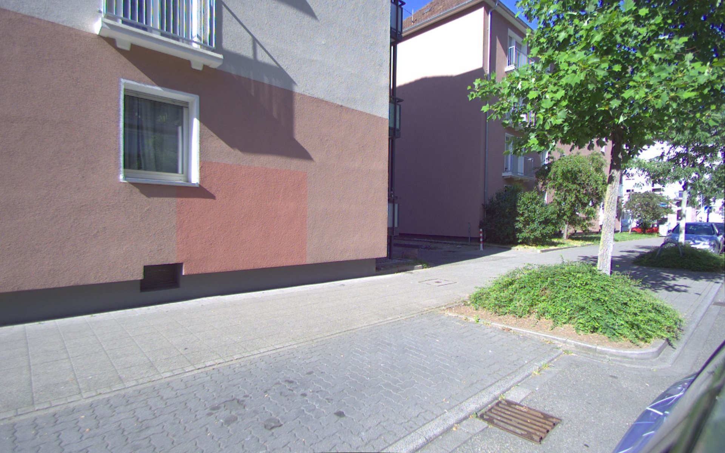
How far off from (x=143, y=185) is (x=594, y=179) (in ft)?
69.8

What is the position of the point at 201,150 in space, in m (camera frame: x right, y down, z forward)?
(-2.53, -1.13, 6.10)

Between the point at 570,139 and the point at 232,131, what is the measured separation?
5.90 meters

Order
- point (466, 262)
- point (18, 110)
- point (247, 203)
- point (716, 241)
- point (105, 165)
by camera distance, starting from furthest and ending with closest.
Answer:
point (716, 241)
point (466, 262)
point (247, 203)
point (105, 165)
point (18, 110)

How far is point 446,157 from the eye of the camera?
2049 centimetres

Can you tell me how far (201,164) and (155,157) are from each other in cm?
80

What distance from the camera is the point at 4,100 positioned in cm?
451

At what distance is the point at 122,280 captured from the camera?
217 inches

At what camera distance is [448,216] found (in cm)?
2042

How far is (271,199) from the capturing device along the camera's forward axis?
7012 mm

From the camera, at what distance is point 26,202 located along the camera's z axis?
15.3 feet

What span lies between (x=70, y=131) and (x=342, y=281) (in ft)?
17.2

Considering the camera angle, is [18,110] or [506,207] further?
[506,207]

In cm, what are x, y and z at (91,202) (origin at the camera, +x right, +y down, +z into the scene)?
(-364, -27, 512)

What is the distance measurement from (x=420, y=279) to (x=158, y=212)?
18.2 ft

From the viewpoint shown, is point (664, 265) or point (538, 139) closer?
point (538, 139)

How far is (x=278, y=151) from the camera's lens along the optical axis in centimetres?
708

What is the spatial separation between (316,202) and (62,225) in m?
4.14

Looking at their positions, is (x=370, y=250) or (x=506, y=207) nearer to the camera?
(x=370, y=250)

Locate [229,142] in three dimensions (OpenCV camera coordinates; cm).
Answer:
(-221, -132, 643)

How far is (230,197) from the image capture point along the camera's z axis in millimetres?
6466

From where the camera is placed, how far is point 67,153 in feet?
16.2

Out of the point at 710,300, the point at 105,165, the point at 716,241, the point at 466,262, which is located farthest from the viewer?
the point at 716,241
